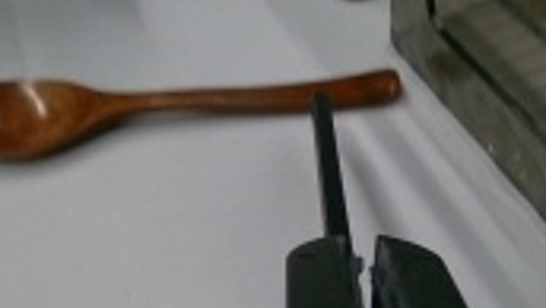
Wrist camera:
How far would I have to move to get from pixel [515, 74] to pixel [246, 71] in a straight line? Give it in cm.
10.8 centimeters
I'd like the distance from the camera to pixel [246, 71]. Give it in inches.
11.6 inches
